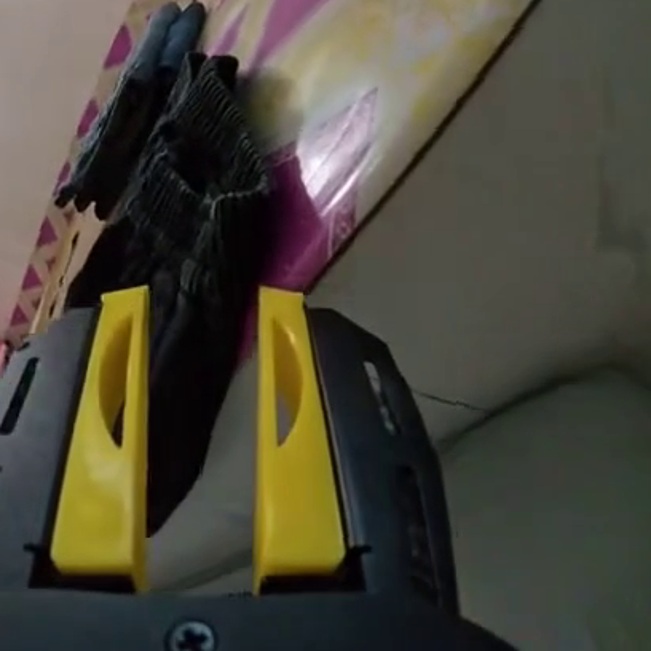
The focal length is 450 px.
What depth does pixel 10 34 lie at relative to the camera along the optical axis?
5.307ft

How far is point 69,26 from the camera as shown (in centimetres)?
171.3

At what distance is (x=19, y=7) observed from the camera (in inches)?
60.64

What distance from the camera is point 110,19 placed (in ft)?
5.810

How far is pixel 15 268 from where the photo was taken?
8.922 ft
